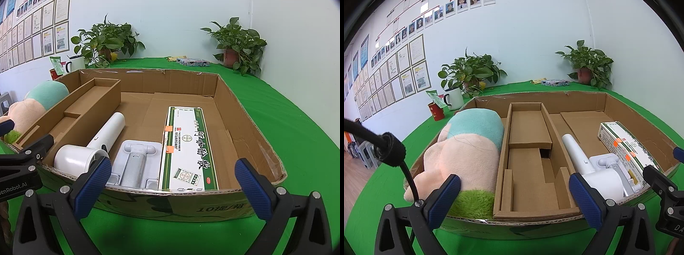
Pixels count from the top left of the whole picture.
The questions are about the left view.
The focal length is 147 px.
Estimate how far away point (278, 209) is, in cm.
4.6
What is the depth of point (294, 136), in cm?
26.7
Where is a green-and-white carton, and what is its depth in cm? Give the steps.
Position in the image: (186, 148)
Endpoints: (162, 148), (211, 150)
Size in the image = √((211 − 162)² + (150 − 148)²) = 49 px
Physical size ≈ 5.9 cm
Depth = focal length × physical size / size in the image = 147 × 5.9 / 49 = 17.7 cm
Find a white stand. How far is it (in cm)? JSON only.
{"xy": [136, 162], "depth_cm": 16.7}
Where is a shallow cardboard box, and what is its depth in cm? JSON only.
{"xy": [171, 203], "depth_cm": 9.8}
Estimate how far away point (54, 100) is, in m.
0.20
